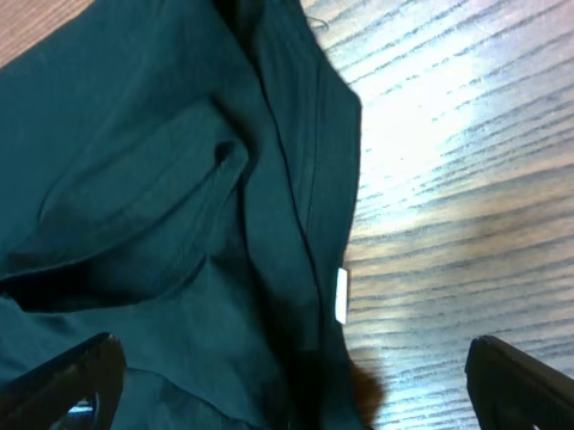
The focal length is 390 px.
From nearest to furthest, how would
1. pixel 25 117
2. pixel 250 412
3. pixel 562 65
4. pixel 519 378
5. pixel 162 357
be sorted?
pixel 519 378, pixel 562 65, pixel 250 412, pixel 162 357, pixel 25 117

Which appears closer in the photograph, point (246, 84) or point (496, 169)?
point (496, 169)

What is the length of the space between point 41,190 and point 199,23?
0.487 ft

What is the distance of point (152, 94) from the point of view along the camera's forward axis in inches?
7.69

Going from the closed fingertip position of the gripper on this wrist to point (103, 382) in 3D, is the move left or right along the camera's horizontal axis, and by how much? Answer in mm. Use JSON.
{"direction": "left", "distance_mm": 42}

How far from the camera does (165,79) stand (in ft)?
0.624

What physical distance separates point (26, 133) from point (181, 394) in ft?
0.601

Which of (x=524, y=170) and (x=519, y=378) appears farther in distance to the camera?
(x=524, y=170)

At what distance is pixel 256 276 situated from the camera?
0.638 feet

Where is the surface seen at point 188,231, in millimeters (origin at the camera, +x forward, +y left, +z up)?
(203, 51, -8)

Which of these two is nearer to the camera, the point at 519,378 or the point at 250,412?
the point at 519,378

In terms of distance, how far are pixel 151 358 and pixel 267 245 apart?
3.47 inches

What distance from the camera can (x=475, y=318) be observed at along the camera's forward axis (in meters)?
0.165

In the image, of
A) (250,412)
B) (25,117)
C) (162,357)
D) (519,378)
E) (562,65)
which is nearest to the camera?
(519,378)

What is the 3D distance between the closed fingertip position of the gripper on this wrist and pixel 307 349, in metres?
0.102

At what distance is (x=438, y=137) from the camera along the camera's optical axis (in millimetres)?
162

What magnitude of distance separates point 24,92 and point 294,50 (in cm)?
17.2

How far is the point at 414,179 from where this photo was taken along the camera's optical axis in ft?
0.551

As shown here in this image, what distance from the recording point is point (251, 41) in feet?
0.601

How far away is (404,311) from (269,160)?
0.309 feet

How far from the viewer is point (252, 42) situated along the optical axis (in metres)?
0.183

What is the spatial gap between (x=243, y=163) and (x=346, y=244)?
62 mm

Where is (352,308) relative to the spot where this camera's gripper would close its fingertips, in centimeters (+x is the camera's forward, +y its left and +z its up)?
(9.0, -3.0, -1.0)

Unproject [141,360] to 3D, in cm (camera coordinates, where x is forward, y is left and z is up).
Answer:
(20.9, 7.8, -7.8)

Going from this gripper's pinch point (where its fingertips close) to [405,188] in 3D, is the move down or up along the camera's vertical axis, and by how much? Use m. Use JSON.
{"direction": "up", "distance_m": 0.046}

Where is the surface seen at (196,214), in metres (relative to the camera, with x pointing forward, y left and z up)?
(0.200, 0.046, 0.000)

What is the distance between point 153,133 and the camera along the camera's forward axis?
20.3 centimetres
